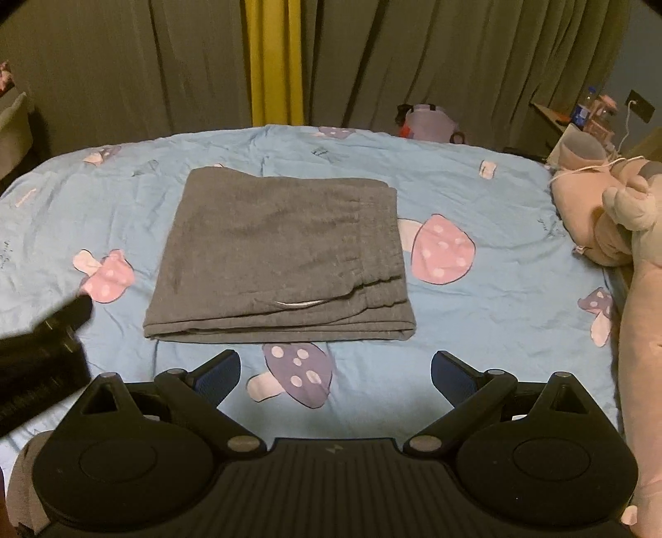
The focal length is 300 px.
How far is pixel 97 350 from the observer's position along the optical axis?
33.3 cm

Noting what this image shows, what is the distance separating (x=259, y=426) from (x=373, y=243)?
0.25m

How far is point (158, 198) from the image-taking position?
0.48 meters

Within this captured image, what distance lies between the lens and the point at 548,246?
461mm

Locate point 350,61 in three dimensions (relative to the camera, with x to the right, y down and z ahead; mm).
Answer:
(74, -937, 1020)

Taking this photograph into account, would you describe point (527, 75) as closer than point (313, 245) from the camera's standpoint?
No

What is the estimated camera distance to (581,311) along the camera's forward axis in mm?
393

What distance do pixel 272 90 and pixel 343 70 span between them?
0.31m

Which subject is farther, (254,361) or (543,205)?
(543,205)

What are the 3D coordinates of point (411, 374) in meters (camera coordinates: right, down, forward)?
(0.094, 0.105, 0.349)

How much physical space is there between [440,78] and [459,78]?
8.4 centimetres

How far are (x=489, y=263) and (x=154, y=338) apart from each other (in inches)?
19.85

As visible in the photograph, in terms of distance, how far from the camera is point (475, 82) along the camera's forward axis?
39.69 inches

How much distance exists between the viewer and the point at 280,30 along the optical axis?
85.4 cm

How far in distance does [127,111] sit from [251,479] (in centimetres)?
175.2

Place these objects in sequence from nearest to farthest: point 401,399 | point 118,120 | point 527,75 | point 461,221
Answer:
point 401,399
point 461,221
point 527,75
point 118,120

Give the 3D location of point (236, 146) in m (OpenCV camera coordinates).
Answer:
(-0.204, -0.297, 0.576)

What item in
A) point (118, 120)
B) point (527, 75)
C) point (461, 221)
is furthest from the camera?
point (118, 120)

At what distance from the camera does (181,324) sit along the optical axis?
32.8 centimetres

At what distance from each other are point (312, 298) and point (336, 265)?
0.05 meters

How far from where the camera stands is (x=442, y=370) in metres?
0.12

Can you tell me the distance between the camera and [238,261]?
1.221ft

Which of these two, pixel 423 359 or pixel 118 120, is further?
pixel 118 120
